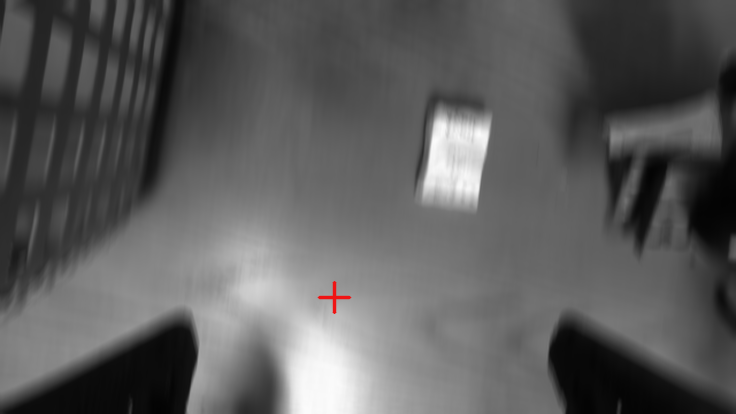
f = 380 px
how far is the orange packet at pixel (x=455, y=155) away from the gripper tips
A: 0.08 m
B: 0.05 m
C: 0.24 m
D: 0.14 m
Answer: C
